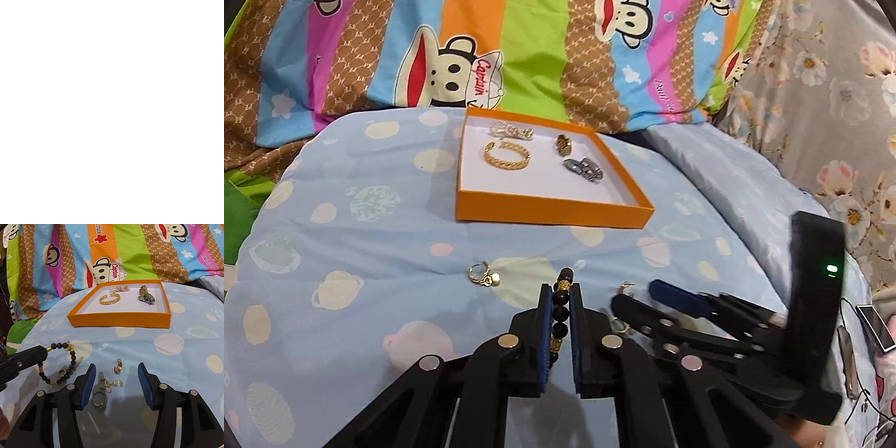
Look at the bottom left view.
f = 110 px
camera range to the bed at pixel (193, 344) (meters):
0.13
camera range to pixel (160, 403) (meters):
0.06
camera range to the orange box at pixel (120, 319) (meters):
0.19
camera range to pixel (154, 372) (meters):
0.12
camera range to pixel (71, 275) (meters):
0.51
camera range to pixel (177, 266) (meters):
0.32
